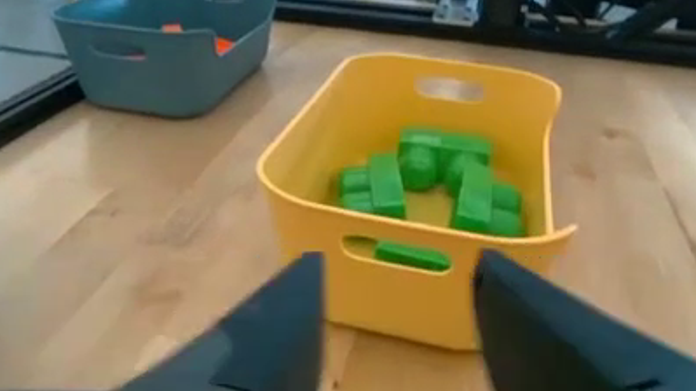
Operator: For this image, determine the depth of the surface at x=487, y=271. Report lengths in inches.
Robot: approximately 3.8 inches
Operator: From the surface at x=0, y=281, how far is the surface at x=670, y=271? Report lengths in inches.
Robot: approximately 15.1 inches
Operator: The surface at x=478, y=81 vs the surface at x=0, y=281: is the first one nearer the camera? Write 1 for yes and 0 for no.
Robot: 0
